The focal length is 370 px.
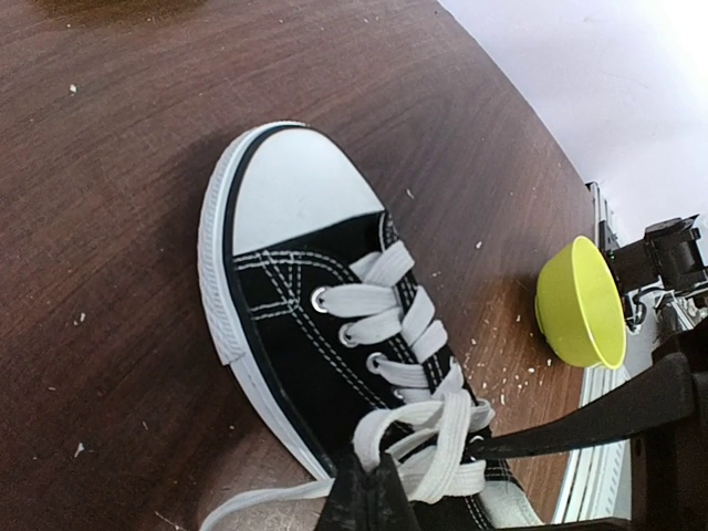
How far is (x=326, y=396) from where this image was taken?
0.424 feet

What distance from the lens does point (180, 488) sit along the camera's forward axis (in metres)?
0.110

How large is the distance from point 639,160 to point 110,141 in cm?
70.5

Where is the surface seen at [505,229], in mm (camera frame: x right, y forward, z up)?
(120, 299, 40)

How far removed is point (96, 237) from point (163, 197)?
1.35 inches

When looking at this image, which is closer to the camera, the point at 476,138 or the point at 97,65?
the point at 97,65

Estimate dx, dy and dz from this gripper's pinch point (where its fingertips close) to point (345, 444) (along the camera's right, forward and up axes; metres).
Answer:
(-0.008, 0.034, -0.008)

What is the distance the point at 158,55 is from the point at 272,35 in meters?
0.087

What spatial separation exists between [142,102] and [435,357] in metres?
0.178

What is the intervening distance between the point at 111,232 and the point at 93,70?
9.4cm

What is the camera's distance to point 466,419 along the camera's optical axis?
0.347 feet

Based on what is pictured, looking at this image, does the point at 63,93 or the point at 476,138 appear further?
the point at 476,138

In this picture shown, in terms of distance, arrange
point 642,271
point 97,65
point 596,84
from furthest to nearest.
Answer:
1. point 596,84
2. point 642,271
3. point 97,65

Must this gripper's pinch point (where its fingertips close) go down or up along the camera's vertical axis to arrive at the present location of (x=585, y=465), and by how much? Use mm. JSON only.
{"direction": "down", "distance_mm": 119}

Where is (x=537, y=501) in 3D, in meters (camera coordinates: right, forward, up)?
(0.127, 0.219, -0.164)

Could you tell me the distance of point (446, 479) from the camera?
0.096m

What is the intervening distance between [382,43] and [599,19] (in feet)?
1.265

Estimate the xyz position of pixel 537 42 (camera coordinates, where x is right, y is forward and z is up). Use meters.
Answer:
(0.264, 0.449, 0.355)

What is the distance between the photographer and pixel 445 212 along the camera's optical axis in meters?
0.253

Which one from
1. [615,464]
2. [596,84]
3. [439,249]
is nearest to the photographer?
[439,249]

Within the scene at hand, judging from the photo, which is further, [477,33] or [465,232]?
[477,33]

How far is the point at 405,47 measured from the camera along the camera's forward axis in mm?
317

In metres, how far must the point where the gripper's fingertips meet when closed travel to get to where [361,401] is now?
0.045

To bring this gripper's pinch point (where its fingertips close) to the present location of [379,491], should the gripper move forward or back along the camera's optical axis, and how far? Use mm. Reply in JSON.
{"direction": "back", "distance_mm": 21}

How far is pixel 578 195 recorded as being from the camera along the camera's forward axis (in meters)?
0.474

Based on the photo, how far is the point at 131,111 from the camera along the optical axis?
0.469 feet

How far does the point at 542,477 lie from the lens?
0.230 meters
